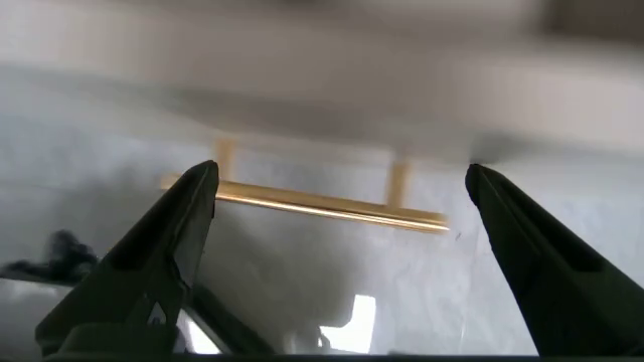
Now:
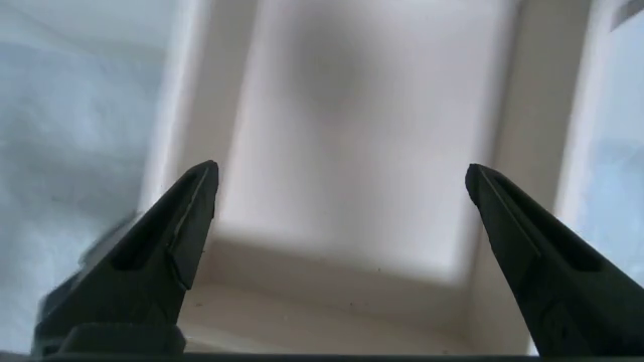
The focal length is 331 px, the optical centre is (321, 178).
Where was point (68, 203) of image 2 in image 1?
out of view
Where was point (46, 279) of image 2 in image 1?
out of view
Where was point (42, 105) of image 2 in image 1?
out of view
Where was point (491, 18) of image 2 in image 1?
out of view
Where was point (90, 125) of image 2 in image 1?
out of view
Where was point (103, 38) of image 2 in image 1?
out of view
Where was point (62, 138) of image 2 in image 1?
out of view
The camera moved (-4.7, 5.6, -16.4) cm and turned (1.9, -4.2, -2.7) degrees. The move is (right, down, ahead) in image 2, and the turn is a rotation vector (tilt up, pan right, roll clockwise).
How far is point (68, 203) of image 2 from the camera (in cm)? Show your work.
In image 1: out of view, so can't triangulate
Estimated depth ~ 82.8 cm
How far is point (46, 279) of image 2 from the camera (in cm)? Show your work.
In image 1: out of view, so can't triangulate
Estimated depth ~ 84.5 cm
